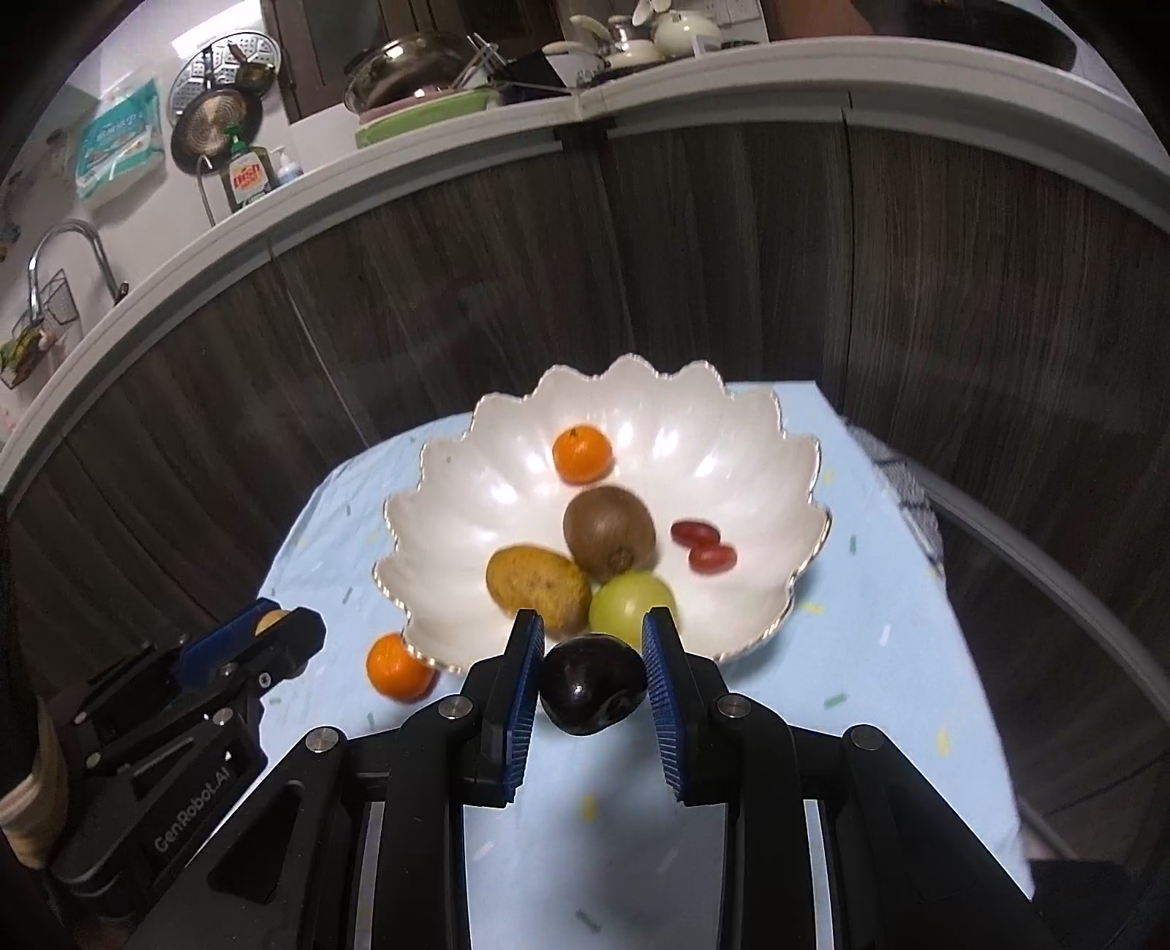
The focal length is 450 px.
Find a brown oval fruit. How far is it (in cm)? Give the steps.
Position in the image: (611, 539)
Edge pixels: (568, 546), (650, 516)
Apparent size = √((650 - 568)² + (546 - 516)²) = 87 px
True size ≈ 5.1 cm
Depth = focal length · true size / apparent size = 450 · 5.1 / 87 = 26.4 cm
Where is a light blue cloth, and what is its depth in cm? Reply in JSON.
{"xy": [594, 859], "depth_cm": 17.0}
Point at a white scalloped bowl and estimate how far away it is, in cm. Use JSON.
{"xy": [696, 450], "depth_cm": 33.7}
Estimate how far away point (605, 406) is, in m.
0.37
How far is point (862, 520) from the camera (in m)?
0.27
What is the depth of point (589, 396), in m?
0.37
